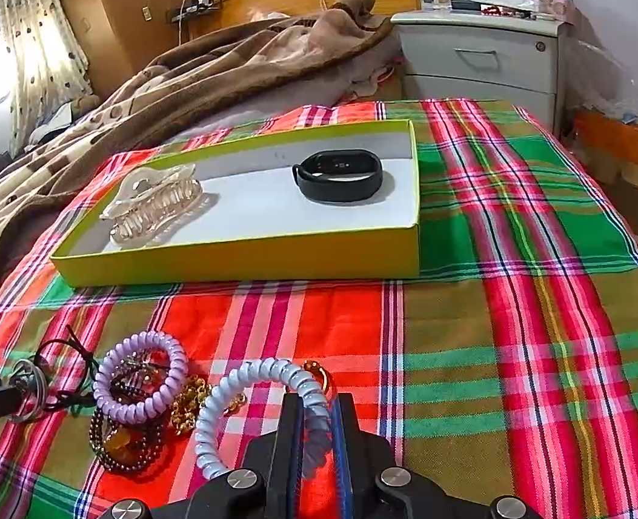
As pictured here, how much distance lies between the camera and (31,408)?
175 millimetres

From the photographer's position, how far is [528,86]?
0.682m

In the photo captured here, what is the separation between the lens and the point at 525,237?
0.200 metres

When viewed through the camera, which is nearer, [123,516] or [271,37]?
[123,516]

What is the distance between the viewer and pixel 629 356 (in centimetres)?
12.7

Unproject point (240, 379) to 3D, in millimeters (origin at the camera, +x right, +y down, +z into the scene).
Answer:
(-30, 46, 137)

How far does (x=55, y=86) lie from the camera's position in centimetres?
188.8

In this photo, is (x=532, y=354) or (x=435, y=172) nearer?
(x=532, y=354)

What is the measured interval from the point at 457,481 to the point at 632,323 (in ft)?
0.409

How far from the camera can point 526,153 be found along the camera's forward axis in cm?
27.0

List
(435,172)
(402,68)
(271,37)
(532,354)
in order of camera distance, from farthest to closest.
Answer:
(271,37) > (402,68) > (435,172) > (532,354)

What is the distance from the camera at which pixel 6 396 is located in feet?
0.540

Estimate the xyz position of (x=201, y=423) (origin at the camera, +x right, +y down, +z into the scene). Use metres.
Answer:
(-0.046, 0.062, 0.128)

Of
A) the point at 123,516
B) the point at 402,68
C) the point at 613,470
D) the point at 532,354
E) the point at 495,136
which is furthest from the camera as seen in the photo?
the point at 402,68

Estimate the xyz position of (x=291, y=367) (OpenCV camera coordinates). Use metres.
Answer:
(-0.010, 0.039, 0.133)

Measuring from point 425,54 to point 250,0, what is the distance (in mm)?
1138

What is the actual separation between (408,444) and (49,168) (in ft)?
3.363

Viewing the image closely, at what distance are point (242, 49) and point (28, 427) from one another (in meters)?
1.190

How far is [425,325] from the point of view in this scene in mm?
169

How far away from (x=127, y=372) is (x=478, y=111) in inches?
15.78

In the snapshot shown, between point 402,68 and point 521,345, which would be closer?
point 521,345

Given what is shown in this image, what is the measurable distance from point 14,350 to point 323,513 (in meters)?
0.272

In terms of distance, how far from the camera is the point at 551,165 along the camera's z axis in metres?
0.253
